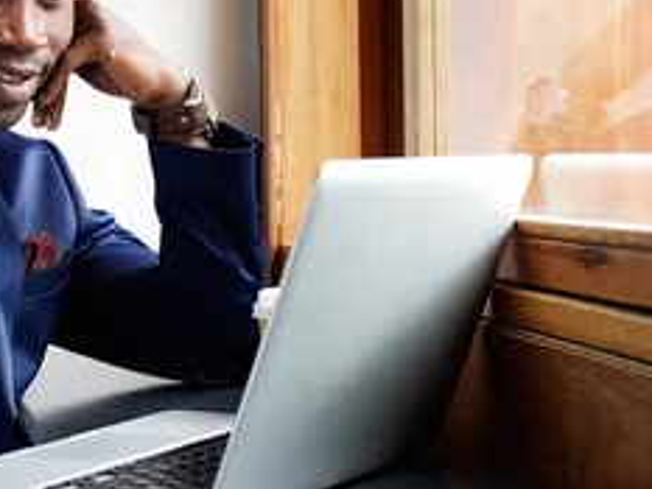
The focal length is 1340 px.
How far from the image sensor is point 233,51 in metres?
2.28

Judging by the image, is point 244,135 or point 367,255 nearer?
point 367,255

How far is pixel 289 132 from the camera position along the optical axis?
2195 millimetres

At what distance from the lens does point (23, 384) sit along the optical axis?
1.52m

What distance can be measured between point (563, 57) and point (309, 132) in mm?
747

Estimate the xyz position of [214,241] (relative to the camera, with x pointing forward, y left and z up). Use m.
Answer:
(1.58, 0.13, 0.00)

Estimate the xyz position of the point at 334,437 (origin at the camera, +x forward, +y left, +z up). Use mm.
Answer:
(1019, -6, -145)

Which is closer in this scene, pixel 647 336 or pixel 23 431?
pixel 647 336

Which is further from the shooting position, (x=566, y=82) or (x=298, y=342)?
(x=566, y=82)

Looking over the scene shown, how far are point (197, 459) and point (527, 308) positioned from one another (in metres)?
0.30

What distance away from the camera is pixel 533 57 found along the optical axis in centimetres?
163

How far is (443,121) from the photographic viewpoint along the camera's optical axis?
2.02 meters

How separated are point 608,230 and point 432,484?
246 mm

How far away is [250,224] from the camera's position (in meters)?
1.60

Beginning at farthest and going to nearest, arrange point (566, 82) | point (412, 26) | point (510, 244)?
point (412, 26) → point (566, 82) → point (510, 244)

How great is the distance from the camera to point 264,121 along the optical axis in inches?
86.7

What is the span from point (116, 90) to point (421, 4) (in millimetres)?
709

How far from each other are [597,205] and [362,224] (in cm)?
39

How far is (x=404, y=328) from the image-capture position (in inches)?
40.2

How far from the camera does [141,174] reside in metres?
2.30

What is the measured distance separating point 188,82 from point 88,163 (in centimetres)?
74

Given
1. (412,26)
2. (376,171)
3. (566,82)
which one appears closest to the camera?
(376,171)

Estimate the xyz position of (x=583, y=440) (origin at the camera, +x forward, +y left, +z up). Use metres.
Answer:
(1.04, -0.19, -0.15)
